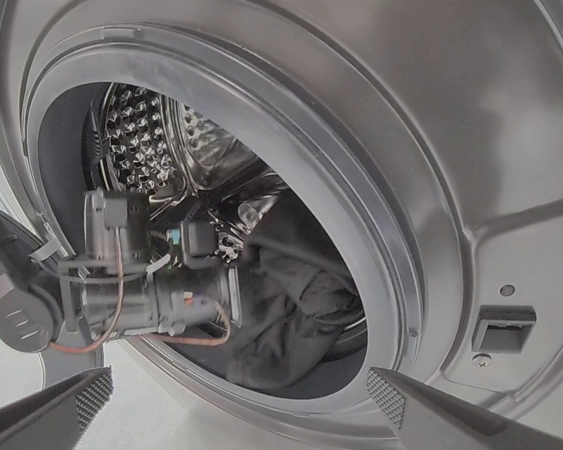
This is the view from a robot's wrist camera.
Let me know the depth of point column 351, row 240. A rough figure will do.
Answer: ~9 cm
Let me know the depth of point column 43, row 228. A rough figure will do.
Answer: ~25 cm
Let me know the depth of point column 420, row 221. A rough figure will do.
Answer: ~8 cm
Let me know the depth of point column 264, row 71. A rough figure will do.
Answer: ~7 cm
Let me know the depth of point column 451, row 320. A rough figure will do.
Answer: ~9 cm
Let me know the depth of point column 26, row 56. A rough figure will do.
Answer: ~10 cm
